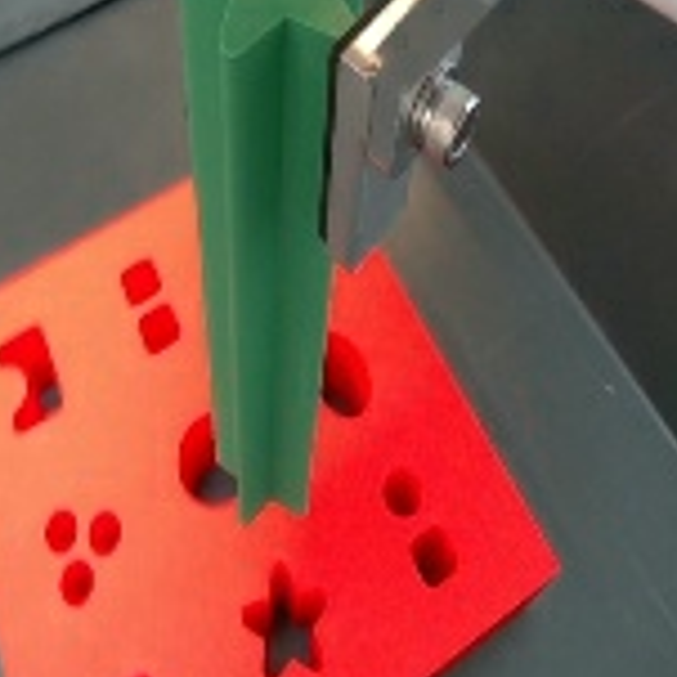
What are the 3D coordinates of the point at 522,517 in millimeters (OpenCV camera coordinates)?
(82, 60, 329)

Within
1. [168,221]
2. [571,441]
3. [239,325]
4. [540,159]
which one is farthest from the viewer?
[540,159]

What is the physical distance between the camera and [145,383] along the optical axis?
338mm

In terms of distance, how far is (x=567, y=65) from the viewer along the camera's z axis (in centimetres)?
39.2

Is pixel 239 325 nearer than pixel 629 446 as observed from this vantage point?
Yes

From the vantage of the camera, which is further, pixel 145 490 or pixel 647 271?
pixel 647 271

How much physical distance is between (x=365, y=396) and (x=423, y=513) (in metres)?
0.057

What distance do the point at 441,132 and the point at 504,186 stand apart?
1.198 ft

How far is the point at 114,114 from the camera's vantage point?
465mm

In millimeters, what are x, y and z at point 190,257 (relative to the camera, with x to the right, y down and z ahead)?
(-79, -32, 367)

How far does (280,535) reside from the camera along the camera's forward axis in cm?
31.7

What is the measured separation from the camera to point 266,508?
12.61 inches

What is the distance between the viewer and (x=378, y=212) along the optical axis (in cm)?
12.9

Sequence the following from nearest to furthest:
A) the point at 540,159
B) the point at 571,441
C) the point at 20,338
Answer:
the point at 20,338, the point at 571,441, the point at 540,159

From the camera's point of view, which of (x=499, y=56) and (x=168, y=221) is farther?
(x=499, y=56)

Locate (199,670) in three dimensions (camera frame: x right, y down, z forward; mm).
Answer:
(-58, 104, 292)

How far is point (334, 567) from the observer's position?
314 millimetres

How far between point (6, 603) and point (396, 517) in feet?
0.575

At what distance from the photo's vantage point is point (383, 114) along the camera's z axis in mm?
108

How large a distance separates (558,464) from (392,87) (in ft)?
1.043

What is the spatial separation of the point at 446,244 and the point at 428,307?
0.121 feet

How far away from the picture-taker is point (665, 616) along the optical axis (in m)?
0.369

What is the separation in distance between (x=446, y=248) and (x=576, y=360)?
89 millimetres
